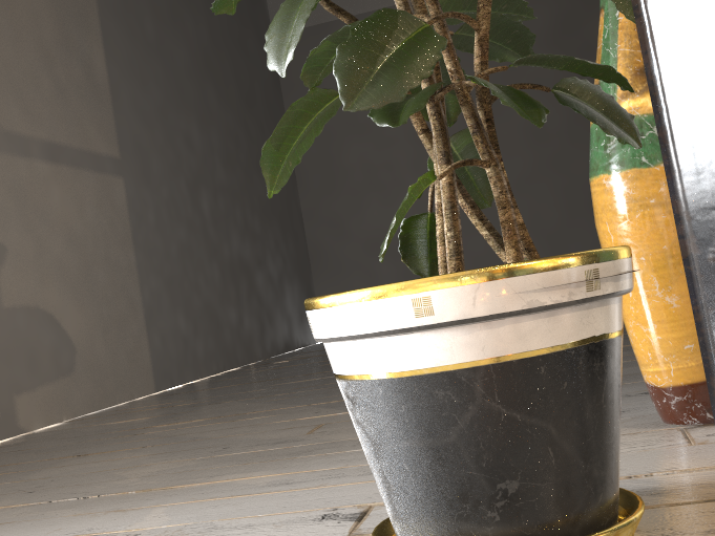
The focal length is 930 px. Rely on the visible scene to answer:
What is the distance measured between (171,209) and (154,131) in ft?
1.43

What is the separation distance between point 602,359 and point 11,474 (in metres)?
1.80

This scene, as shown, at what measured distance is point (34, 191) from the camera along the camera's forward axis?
3733mm

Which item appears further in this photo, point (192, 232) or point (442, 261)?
point (192, 232)

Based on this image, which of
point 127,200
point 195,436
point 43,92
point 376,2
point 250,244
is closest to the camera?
point 195,436

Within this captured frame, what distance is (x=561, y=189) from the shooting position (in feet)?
23.9

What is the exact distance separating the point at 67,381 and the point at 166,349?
992 millimetres

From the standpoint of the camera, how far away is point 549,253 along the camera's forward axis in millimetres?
7314

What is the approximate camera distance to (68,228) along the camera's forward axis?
3960mm

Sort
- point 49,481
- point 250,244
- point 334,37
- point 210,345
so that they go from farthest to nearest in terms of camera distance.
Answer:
point 250,244, point 210,345, point 49,481, point 334,37

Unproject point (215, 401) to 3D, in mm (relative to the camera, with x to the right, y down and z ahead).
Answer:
(-533, 500, 3485)

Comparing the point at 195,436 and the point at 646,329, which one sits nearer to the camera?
the point at 646,329

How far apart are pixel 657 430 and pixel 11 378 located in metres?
2.55

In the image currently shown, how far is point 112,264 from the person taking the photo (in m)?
4.30

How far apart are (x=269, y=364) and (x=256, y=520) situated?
166 inches

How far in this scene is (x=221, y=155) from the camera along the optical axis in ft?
19.8

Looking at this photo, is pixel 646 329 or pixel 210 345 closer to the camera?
pixel 646 329

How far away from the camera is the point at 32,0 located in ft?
13.0

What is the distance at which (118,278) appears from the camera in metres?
4.33

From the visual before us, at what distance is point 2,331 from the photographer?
3.37 metres

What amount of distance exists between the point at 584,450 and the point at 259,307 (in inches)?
214

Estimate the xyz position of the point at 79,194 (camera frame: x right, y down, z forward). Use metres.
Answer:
(-1.25, -0.33, 4.09)

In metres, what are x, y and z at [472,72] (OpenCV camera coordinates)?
(0.92, -1.56, 7.44)
